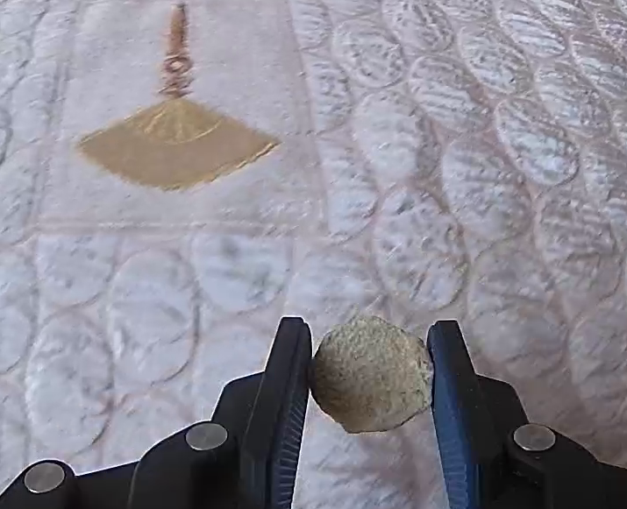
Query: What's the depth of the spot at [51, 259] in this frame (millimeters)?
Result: 170 mm.
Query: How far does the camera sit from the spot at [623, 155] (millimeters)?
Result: 189 mm.
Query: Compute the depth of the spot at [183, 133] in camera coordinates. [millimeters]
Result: 194 mm.
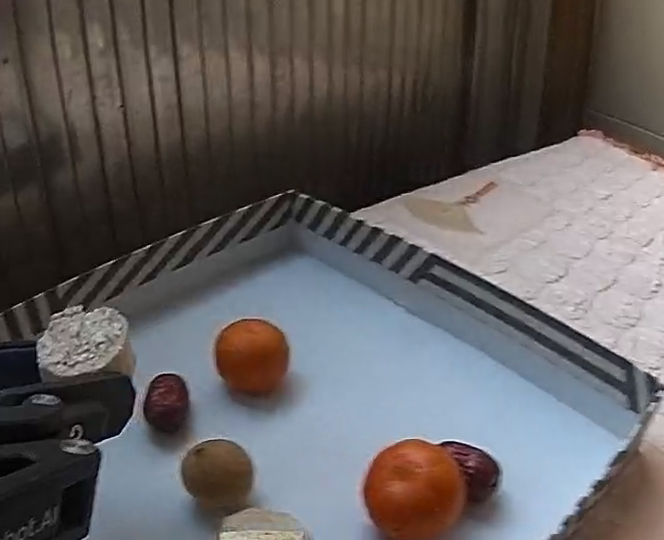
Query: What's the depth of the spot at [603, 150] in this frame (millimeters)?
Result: 611 mm.
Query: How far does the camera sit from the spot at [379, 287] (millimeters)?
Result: 329 mm.
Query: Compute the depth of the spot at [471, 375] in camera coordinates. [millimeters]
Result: 279 mm.
